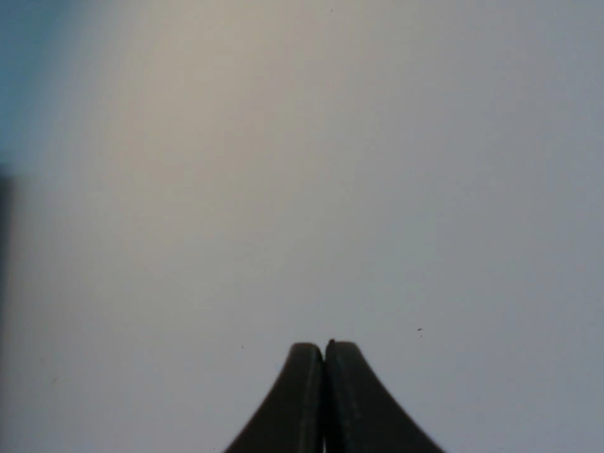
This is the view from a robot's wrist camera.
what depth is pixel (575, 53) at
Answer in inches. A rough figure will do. 9
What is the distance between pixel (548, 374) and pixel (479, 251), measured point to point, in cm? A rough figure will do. 6
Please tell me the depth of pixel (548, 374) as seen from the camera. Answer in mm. 224
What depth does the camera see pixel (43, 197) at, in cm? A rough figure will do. 37
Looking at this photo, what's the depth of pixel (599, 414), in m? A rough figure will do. 0.22
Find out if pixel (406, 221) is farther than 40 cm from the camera No
